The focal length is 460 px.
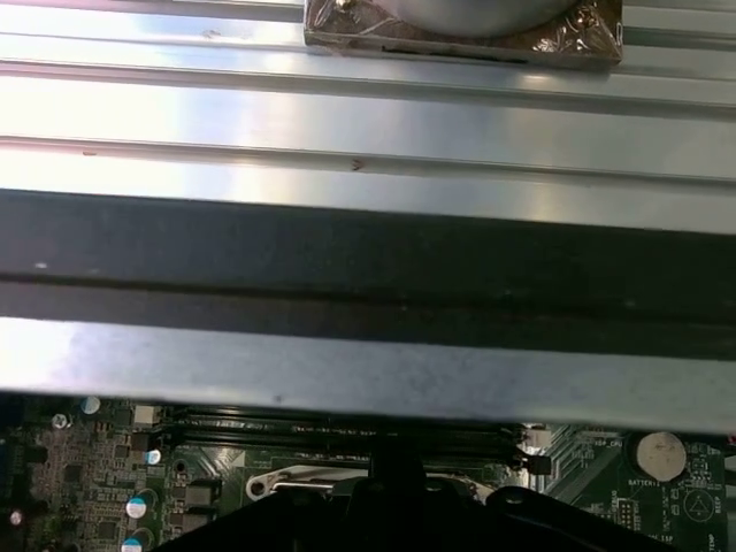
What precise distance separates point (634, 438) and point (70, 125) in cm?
29.5

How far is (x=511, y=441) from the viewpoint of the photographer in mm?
178

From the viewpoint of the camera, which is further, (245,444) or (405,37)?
(405,37)

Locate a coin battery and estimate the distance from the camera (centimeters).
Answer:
[659,454], 18.0 centimeters

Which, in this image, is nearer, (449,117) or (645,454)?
(645,454)

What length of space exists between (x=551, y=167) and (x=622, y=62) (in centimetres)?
7.0

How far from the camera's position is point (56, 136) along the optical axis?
0.224 meters

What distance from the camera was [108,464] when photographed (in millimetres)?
182

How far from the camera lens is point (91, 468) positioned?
18.2 cm

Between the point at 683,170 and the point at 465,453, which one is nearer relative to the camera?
the point at 465,453

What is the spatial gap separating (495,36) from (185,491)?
0.250m

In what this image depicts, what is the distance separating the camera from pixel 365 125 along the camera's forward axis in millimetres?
230

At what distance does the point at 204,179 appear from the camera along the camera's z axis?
22.5cm

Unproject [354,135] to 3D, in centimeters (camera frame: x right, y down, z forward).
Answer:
(-0.5, -7.3, 22.9)

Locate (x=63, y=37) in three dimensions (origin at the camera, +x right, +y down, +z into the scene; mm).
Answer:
(-155, -125, 232)

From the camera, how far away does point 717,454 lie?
186 mm

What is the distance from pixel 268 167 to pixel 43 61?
0.419 ft

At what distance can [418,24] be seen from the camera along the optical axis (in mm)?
224
